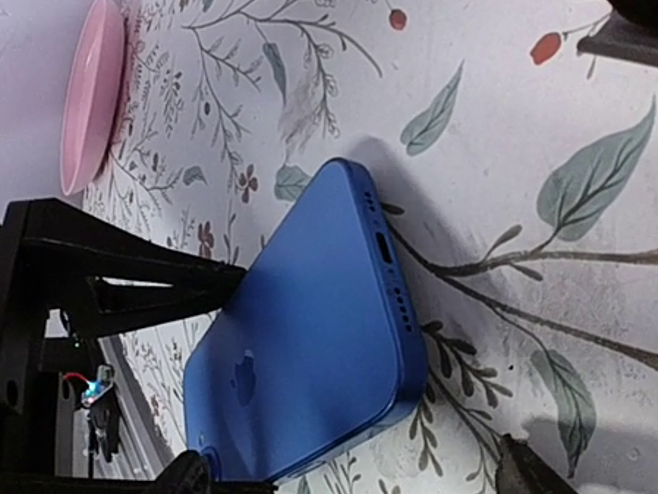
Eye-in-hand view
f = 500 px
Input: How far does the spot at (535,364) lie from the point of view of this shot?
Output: 9.4 centimeters
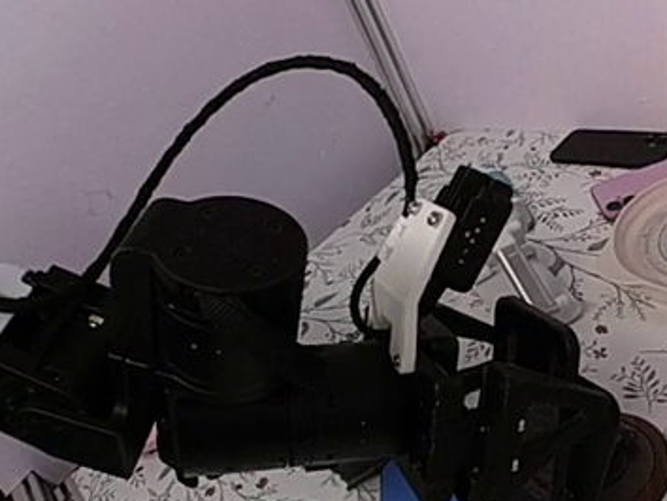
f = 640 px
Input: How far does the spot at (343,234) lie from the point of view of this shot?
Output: 82.2 centimeters
